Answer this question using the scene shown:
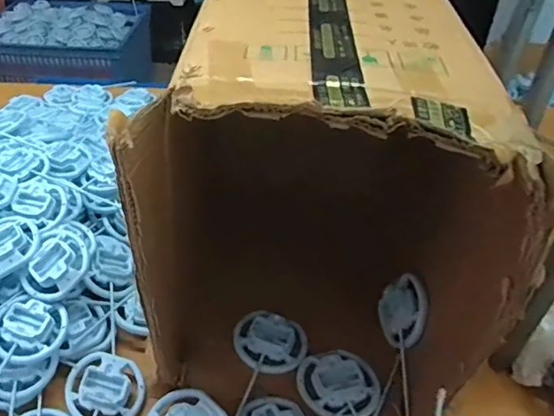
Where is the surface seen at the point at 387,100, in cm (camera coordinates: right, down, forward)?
(8.9, -9.1, 47.5)

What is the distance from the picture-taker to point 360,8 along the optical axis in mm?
677

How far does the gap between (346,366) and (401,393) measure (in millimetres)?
72

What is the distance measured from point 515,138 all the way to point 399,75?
0.119m

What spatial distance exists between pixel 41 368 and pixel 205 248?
1.380ft

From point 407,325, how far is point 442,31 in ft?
1.221

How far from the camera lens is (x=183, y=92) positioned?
0.430m

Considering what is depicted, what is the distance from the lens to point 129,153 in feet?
1.488

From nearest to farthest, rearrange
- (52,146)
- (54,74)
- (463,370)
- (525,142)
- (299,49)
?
(525,142), (299,49), (463,370), (52,146), (54,74)

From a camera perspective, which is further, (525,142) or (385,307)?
(385,307)

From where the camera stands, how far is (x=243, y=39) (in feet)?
1.924

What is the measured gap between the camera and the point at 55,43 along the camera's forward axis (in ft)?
7.784

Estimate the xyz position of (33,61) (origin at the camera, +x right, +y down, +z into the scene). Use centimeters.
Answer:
(-118.4, -71.8, 239.3)

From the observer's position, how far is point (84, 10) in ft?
8.429

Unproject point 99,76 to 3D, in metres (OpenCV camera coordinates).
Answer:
(-0.845, -0.630, 2.394)

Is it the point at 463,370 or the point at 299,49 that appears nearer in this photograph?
the point at 299,49

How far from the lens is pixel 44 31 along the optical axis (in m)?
2.419

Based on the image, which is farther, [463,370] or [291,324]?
[291,324]

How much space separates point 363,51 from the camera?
22.27 inches

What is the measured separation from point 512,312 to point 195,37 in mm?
431

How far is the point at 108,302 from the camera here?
2.533 ft

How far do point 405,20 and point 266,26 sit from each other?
0.161m

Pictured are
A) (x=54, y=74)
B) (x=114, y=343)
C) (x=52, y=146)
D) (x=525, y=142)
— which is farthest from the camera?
(x=54, y=74)
